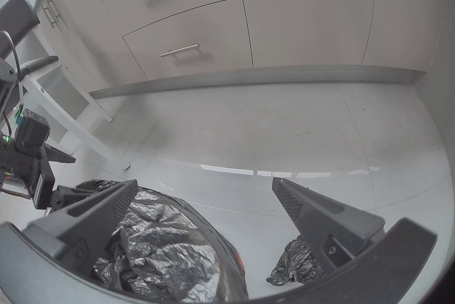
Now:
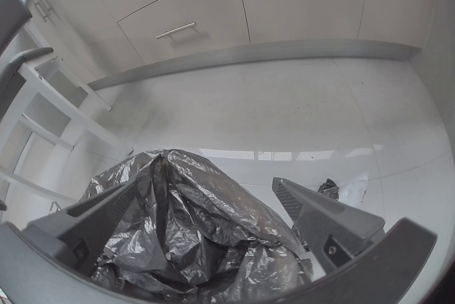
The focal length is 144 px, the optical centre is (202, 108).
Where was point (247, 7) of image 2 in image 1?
[251, 31]
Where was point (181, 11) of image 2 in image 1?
[186, 31]
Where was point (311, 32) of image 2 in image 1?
[315, 57]
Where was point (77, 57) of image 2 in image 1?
[82, 65]
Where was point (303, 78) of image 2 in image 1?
[304, 103]
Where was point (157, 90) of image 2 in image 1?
[158, 106]
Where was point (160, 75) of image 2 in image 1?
[162, 90]
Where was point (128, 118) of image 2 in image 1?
[128, 132]
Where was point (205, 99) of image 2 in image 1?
[205, 120]
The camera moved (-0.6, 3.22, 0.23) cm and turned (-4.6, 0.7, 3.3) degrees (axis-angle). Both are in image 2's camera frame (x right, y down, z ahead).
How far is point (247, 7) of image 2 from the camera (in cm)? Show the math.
In image 1: (251, 31)
Lens distortion: too large to triangulate
Depth by eye ≈ 35.6 cm
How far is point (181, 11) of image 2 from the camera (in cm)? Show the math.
In image 1: (186, 31)
Lens distortion: too large to triangulate
Depth by eye ≈ 40.5 cm
